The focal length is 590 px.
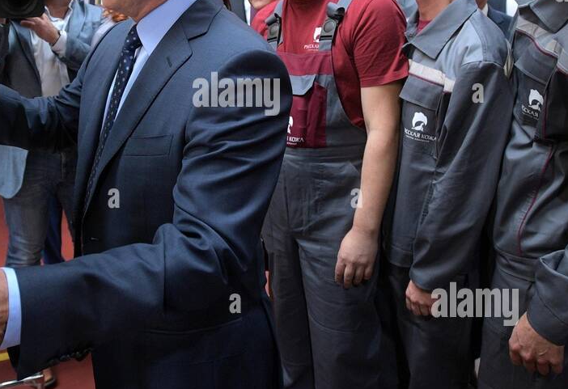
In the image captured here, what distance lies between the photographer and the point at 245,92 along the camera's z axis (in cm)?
99

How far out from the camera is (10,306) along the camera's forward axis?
27.3 inches

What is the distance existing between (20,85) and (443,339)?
5.75 ft

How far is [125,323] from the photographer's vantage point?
2.66 feet

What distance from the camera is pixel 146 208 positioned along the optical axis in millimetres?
1031

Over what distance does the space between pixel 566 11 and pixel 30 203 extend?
6.33 ft

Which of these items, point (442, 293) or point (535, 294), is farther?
point (442, 293)

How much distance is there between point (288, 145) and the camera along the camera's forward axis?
1.93 meters

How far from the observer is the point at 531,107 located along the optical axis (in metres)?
1.43

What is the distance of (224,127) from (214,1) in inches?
13.3

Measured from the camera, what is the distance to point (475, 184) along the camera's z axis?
1583mm

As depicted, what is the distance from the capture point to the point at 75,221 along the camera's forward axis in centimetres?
113

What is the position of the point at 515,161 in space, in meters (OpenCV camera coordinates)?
(0.56, -0.09, 1.49)

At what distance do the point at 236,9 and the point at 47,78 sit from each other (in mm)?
863

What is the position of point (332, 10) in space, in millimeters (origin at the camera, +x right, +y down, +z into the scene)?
(153, -581, 1825)

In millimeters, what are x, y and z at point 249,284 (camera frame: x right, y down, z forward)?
(-70, 173, 1177)

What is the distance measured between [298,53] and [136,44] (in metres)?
0.84

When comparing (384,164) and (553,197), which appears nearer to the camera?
(553,197)

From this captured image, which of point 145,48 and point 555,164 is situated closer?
point 145,48

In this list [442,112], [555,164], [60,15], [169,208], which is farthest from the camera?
[60,15]

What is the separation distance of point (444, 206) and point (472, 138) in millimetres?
199

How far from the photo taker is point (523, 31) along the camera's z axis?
1.44m

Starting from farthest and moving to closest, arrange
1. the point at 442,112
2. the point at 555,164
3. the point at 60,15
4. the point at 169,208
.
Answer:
the point at 60,15 > the point at 442,112 > the point at 555,164 > the point at 169,208
